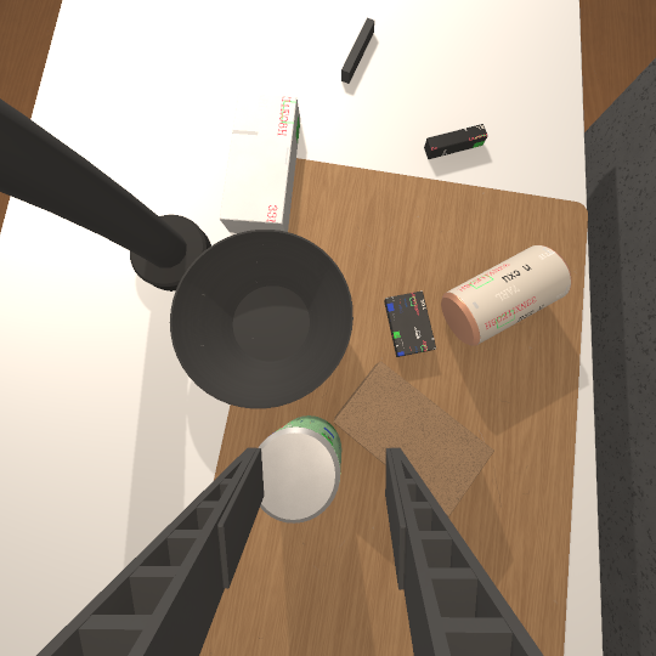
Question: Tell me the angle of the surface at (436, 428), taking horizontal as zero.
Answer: 0 deg

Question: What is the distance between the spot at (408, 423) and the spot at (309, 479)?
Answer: 11cm

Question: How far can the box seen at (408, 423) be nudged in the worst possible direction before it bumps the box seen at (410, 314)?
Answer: 2cm

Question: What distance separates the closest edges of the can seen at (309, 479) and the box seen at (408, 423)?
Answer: 1cm

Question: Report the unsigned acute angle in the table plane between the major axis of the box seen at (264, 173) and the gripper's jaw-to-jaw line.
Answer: 85 deg

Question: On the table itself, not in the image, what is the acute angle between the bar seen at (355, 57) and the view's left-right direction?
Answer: 67 deg

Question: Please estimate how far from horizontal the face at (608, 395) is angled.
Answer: 90 deg

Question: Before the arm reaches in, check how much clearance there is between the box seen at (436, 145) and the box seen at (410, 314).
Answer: 18cm

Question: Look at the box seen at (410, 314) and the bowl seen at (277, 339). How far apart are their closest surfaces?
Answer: 5cm

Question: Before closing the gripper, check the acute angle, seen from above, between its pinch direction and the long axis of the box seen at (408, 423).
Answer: 39 deg

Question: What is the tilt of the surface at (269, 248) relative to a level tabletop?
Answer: 44 deg

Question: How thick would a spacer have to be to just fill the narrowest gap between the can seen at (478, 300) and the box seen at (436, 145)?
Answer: 16cm

